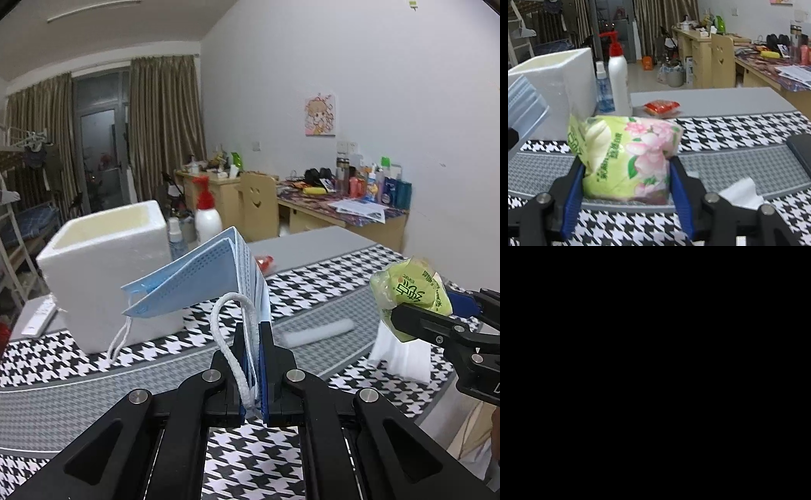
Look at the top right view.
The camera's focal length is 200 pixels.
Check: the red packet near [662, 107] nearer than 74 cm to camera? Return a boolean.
true
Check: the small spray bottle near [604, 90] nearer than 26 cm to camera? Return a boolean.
false
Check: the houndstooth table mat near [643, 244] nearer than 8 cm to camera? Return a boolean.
false
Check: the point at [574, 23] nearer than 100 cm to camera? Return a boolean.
false
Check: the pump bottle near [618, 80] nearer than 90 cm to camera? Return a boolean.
true
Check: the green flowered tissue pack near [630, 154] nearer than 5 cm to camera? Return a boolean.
false
